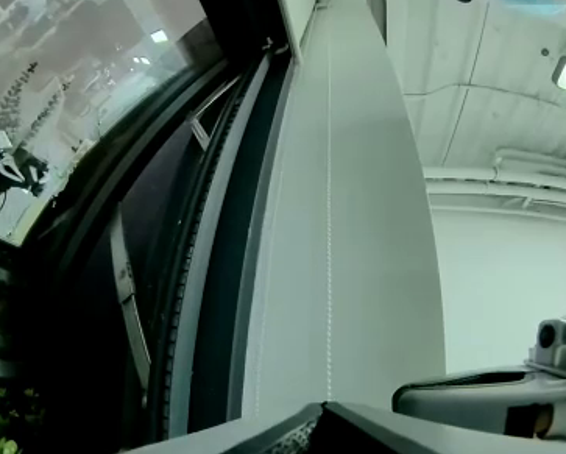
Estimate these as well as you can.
[request] Which one is less deep in the scene, the spot at x=495, y=181 or the spot at x=191, y=365?
[reply] the spot at x=191, y=365
[request] Is the spot at x=162, y=381 more remote from the camera than the spot at x=150, y=328?
[reply] nope
[request] Would you say the spot at x=470, y=155 lies more than 300 cm from where the camera is?
[reply] nope
